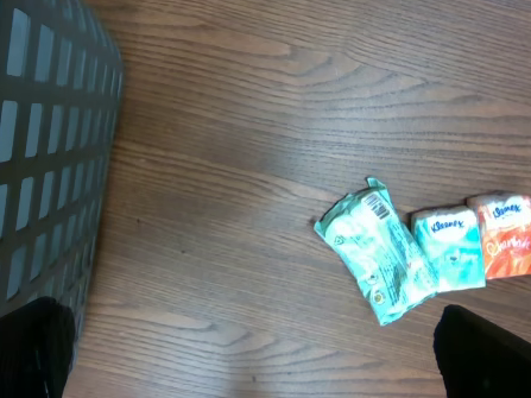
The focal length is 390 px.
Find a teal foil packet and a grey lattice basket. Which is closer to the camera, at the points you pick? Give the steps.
Teal foil packet: pixel (361, 229), depth ≈ 35.7 cm
Grey lattice basket: pixel (33, 76), depth ≈ 17.2 cm
Depths: 17.2 < 35.7
Closer to the camera: grey lattice basket
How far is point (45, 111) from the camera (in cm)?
19.1
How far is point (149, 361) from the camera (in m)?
0.404
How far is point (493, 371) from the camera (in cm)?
7.4
